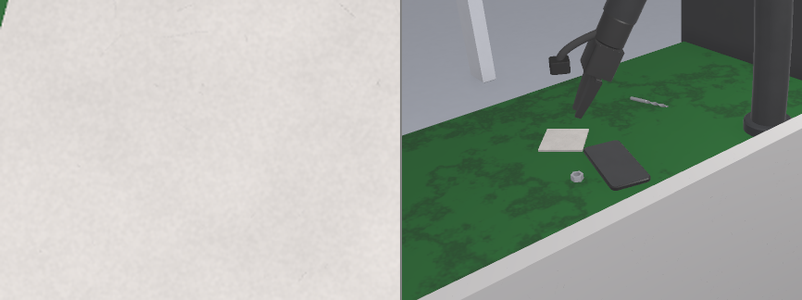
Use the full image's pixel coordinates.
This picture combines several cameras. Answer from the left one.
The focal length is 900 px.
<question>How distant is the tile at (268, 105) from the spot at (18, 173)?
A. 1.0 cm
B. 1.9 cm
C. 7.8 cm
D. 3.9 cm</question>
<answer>D. 3.9 cm</answer>
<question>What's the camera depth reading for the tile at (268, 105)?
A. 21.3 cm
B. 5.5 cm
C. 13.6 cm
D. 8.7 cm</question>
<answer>C. 13.6 cm</answer>
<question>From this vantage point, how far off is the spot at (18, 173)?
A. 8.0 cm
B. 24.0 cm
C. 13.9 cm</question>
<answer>C. 13.9 cm</answer>
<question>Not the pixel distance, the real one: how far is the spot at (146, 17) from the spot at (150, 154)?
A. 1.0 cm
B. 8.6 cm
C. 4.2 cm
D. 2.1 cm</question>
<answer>D. 2.1 cm</answer>
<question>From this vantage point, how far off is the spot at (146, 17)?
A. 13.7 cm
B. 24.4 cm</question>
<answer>A. 13.7 cm</answer>
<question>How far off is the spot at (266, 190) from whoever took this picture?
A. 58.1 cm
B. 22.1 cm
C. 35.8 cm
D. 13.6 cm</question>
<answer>D. 13.6 cm</answer>
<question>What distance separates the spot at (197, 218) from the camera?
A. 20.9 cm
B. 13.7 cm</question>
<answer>B. 13.7 cm</answer>
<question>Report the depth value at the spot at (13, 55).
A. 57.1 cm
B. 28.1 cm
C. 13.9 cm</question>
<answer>C. 13.9 cm</answer>
